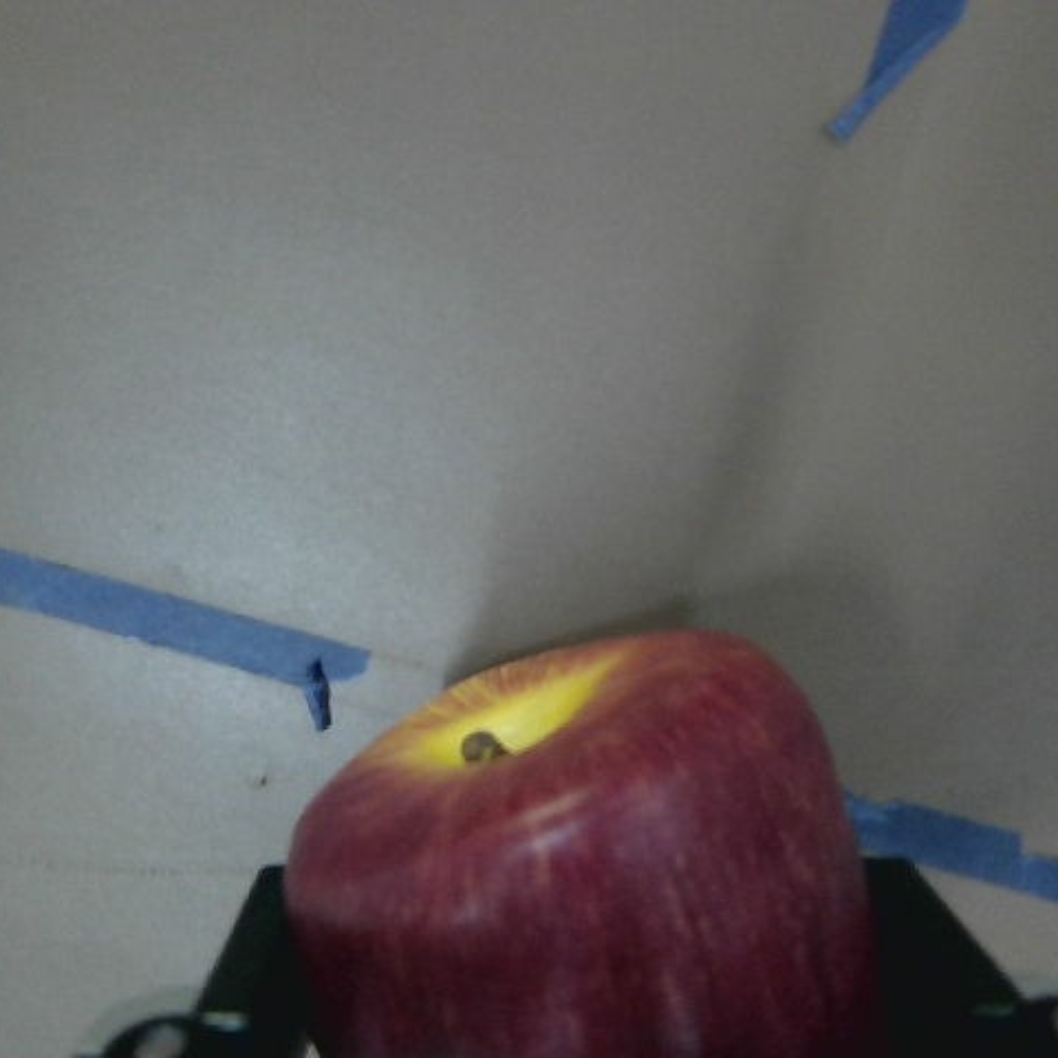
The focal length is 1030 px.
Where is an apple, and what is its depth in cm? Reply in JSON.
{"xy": [591, 858], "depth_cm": 10.3}
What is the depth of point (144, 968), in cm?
19.4
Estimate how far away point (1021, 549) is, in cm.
15.4
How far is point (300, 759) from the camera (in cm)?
18.0
